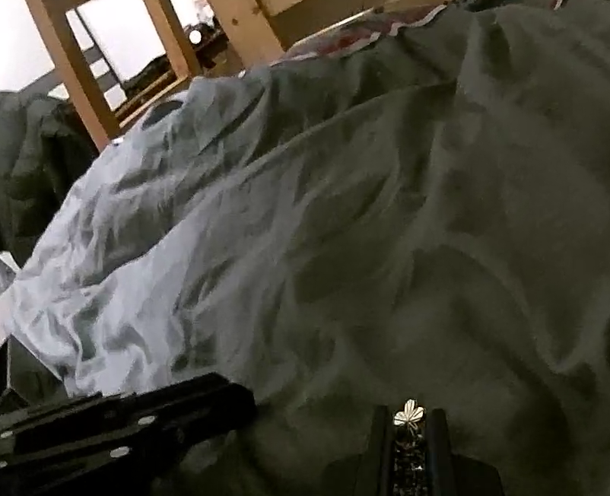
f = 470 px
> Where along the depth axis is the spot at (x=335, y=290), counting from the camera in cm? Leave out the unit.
21.2
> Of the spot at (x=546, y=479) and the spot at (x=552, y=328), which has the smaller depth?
spot at (x=546, y=479)
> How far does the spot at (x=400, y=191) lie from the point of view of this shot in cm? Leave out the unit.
25.2
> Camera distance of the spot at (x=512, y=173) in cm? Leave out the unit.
19.0
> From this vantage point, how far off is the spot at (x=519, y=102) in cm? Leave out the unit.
22.4
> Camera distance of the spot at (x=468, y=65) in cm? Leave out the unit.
29.5
